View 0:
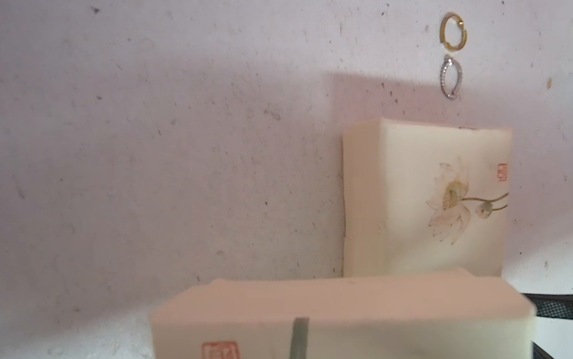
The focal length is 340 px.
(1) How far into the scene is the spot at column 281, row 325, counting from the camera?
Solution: 2.7 inches
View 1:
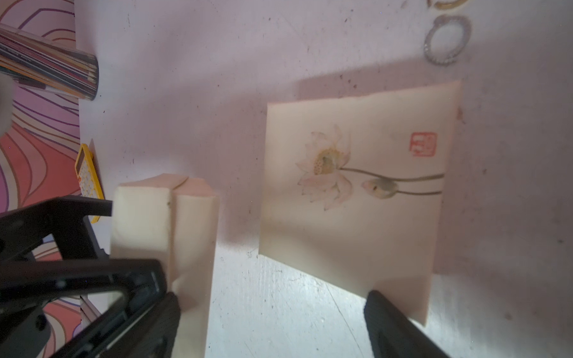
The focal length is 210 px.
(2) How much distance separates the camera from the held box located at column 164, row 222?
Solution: 3.7 inches
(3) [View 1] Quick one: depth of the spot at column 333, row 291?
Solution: 5.9 inches
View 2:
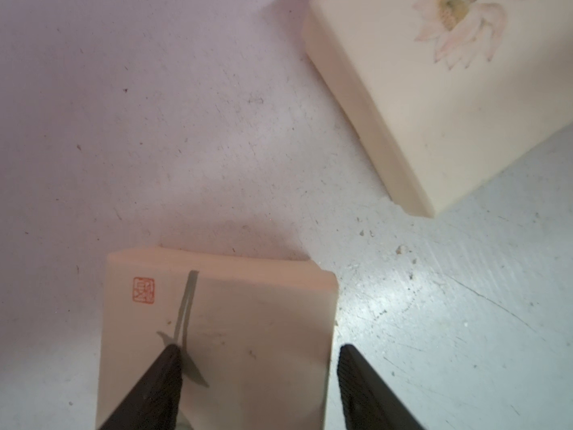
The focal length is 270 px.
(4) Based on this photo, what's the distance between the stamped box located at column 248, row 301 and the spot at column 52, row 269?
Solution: 4.3 inches
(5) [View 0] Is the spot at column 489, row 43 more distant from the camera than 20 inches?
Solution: Nope
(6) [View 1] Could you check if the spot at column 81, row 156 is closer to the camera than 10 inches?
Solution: Nope
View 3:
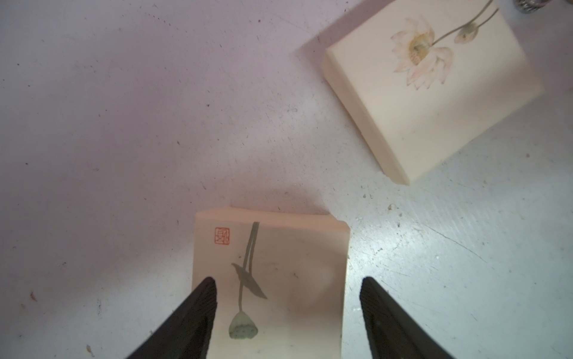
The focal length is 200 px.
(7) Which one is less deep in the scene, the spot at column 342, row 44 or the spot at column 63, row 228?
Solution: The spot at column 342, row 44
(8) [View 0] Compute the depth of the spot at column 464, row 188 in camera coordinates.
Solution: 5.9 inches
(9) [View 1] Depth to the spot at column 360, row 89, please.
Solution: 5.4 inches
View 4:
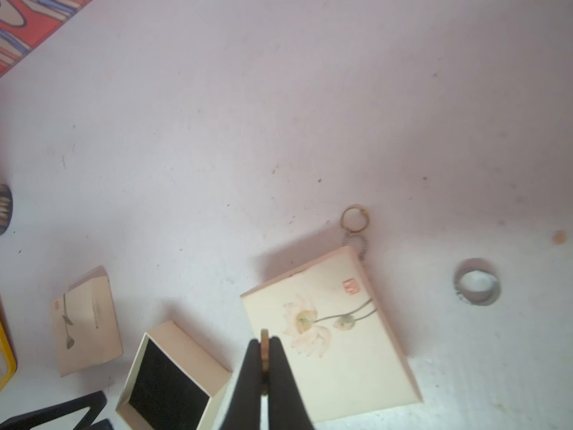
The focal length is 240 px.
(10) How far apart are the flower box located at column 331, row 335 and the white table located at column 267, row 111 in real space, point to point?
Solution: 7.3 inches
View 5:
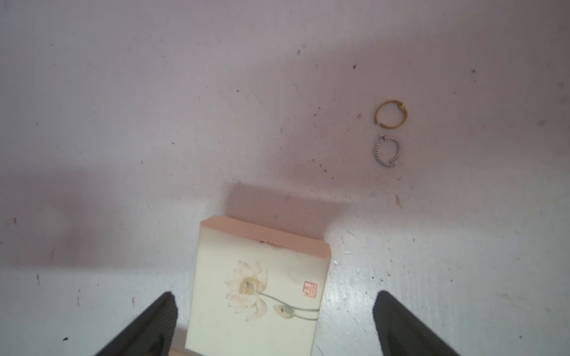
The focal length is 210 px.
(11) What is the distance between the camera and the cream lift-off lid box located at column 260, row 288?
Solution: 5.5 inches
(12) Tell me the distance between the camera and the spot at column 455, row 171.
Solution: 6.0 inches
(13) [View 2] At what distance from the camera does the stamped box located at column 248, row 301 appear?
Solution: 3.9 inches
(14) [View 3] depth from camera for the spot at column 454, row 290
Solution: 5.8 inches
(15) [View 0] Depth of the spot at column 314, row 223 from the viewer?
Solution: 6.3 inches
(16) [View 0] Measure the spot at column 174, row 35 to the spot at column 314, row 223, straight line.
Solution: 3.5 inches
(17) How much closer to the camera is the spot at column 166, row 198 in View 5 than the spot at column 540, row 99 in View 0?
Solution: 1.7 inches
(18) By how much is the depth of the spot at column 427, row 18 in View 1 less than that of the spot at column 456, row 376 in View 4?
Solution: 2.0 inches
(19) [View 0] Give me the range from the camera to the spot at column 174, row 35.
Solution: 5.3 inches
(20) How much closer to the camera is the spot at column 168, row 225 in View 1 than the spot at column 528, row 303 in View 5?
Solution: 2.1 inches
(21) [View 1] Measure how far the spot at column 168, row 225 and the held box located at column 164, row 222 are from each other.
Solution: 0.1 inches
